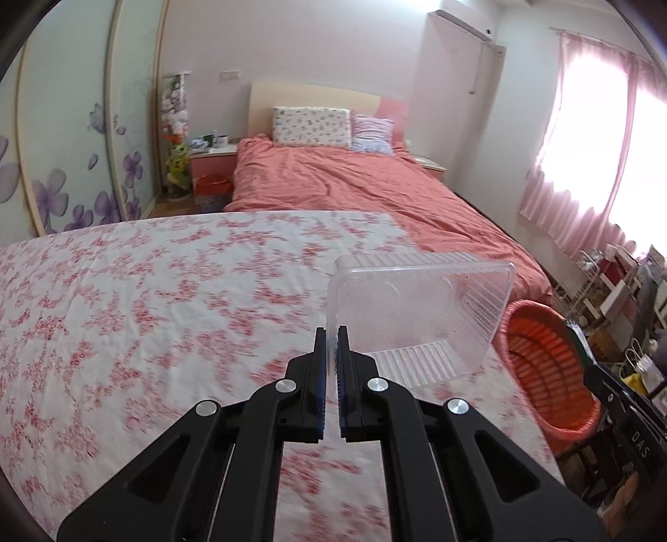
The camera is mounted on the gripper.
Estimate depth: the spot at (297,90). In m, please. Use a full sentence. The distance between the lens and the spot at (297,90) is 1.814 m.
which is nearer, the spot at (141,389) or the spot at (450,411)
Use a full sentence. Between the spot at (141,389) and the spot at (450,411), the one closer to the camera is the spot at (450,411).
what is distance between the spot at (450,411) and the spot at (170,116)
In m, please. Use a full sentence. Taking depth into account, the spot at (450,411) and the spot at (170,116) are 2.401 m apart.
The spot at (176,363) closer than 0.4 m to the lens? yes
